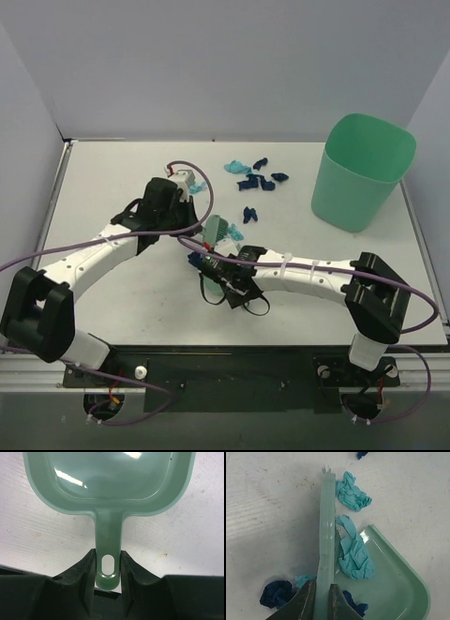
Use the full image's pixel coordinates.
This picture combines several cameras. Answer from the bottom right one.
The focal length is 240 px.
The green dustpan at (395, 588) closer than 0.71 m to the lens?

Yes

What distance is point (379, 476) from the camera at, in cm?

~30.4 cm

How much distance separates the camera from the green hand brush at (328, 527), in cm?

~16.3 cm

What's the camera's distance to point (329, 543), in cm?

~15.8 cm

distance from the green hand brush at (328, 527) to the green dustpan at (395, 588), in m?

~0.183 m

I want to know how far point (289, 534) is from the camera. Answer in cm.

~26.0 cm

